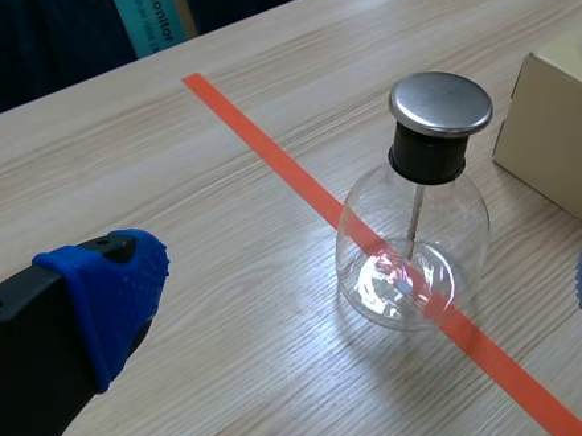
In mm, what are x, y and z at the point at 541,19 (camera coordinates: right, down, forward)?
(284, -226, 571)

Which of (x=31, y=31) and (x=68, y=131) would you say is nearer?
(x=68, y=131)

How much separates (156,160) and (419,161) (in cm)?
27.2

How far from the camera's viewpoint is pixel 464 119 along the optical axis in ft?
0.762

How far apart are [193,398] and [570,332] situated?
0.242m

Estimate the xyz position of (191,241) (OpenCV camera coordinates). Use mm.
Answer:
(-74, 17, 395)

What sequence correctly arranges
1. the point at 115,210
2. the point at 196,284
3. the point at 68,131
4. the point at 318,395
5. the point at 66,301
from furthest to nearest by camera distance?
the point at 68,131
the point at 115,210
the point at 196,284
the point at 318,395
the point at 66,301

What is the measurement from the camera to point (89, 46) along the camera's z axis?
0.558 m

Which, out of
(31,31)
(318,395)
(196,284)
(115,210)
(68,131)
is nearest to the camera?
(318,395)

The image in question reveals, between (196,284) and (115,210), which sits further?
(115,210)

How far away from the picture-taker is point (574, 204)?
0.378 metres

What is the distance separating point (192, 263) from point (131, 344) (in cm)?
28.0

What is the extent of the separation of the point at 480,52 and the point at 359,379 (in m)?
0.384

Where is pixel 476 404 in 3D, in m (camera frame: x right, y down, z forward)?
(0.110, 0.111, 0.296)

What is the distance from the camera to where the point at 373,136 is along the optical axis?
45.7cm

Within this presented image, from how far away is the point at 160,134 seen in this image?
0.480m

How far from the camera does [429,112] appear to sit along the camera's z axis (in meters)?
0.237

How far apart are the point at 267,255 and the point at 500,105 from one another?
0.884ft

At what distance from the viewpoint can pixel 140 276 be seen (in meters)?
0.104

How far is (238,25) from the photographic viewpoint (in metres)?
0.598

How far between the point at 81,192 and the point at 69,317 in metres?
0.377

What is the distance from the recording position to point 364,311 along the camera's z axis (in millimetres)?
326

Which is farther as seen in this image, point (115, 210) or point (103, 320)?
point (115, 210)
